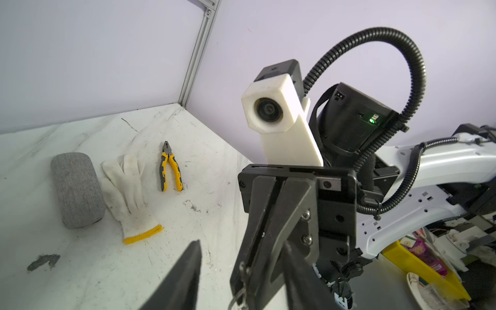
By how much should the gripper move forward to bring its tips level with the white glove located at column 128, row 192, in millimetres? 236 millimetres.
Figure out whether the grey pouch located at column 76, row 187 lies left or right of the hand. Left.
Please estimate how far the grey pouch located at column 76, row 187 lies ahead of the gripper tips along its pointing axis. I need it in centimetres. 19.5 centimetres.
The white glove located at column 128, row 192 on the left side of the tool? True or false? True.
